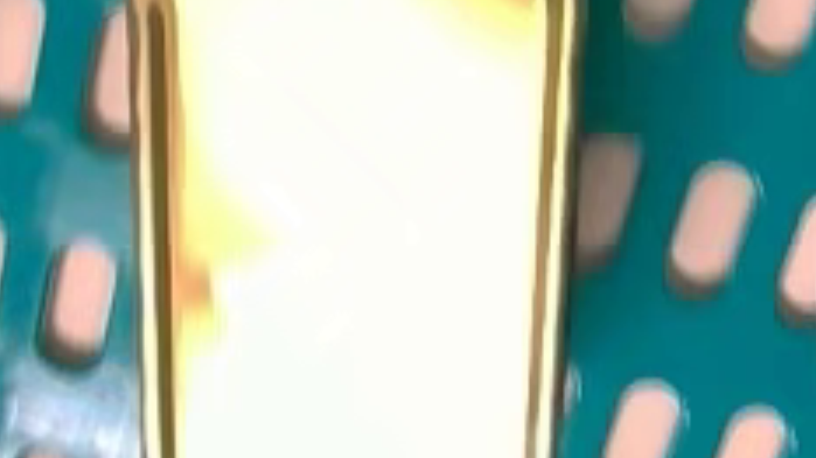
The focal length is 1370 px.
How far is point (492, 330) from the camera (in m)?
0.16
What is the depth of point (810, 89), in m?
0.20
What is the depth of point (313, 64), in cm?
15.1
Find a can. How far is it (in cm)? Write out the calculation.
Location: (355, 222)
Opposite edges: (139, 208), (569, 229)
Span in the image = √((569 − 139)² + (229 − 208)²) = 431 px
Actual span ≈ 5.0 cm
Distance from the camera = focal length × actual span ÷ span in the image = 1370 × 5.0 ÷ 431 = 15.9 cm
